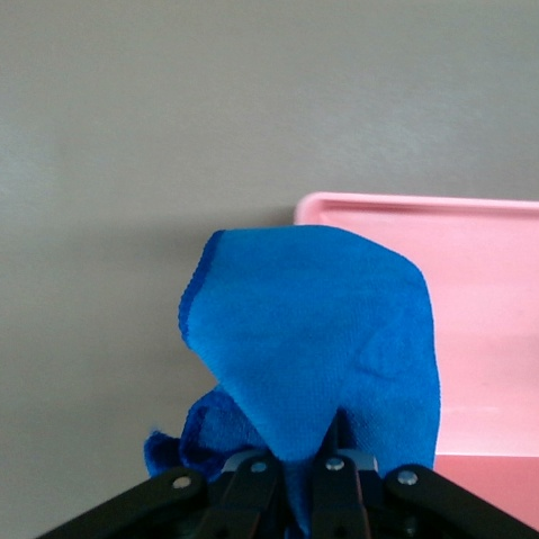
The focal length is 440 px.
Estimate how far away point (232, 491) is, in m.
0.10
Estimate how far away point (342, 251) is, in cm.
18.1
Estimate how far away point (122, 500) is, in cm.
10.2
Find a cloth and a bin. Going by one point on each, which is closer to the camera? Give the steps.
Cloth: at (323, 337), depth ≈ 14.7 cm
Bin: at (537, 328), depth ≈ 36.5 cm
Compare the depths: 14.7 < 36.5
Closer: cloth
